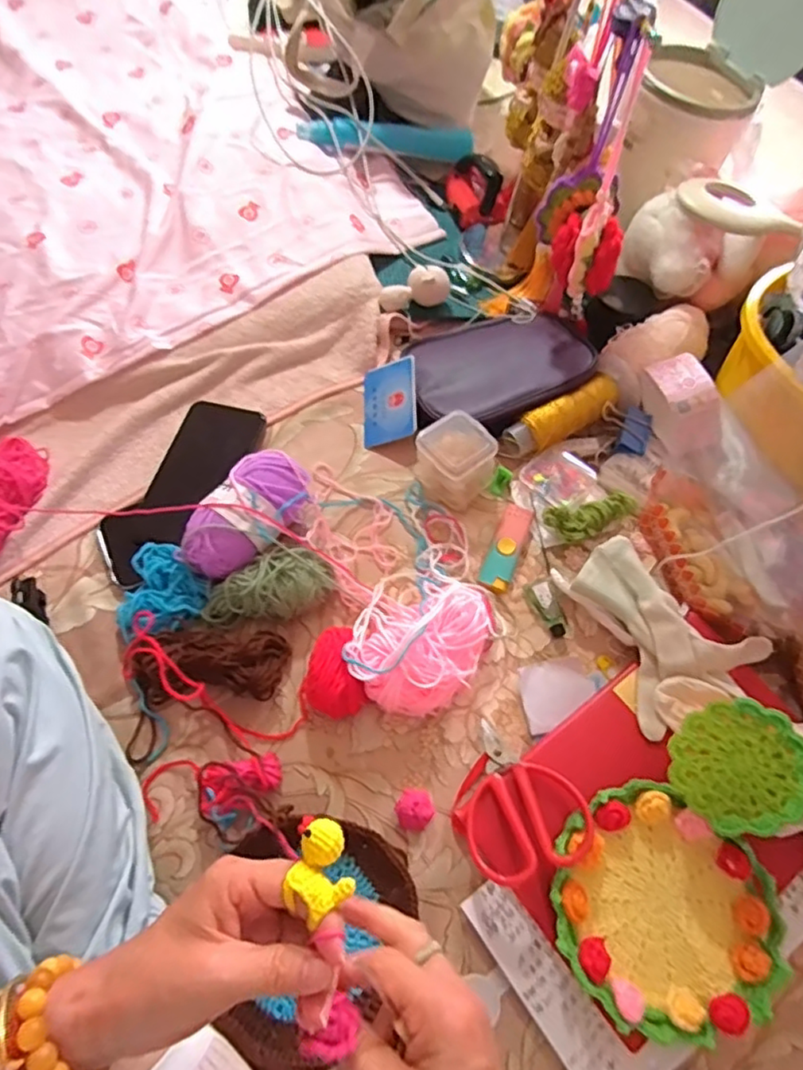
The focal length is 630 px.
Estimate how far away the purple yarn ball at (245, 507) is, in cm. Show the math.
Edges: (192, 569), (297, 464)
Real size ≈ 12.3 cm
Apparent size = √((297 − 192)² + (569 − 464)²) = 148 px
Depth = focal length × real size / apparent size = 630 × 12.3 / 148 = 52.4 cm
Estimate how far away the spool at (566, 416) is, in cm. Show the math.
Edges: (503, 451), (617, 388)
Real size ≈ 12.0 cm
Apparent size = √((617 − 503)² + (451 − 388)²) = 130 px
Depth = focal length × real size / apparent size = 630 × 12.0 / 130 = 58.2 cm
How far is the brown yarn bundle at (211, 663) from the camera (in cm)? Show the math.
Edges: (132, 669), (290, 660)
Real size ≈ 12.1 cm
Apparent size = √((290 − 132)² + (669 − 660)²) = 158 px
Depth = focal length × real size / apparent size = 630 × 12.1 / 158 = 48.2 cm
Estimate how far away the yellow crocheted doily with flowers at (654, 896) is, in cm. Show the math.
Edges: (665, 784), (665, 1046)
Real size ≈ 17.3 cm
Apparent size = 1046 − 784 = 262 px
Depth = focal length × real size / apparent size = 630 × 17.3 / 262 = 41.6 cm
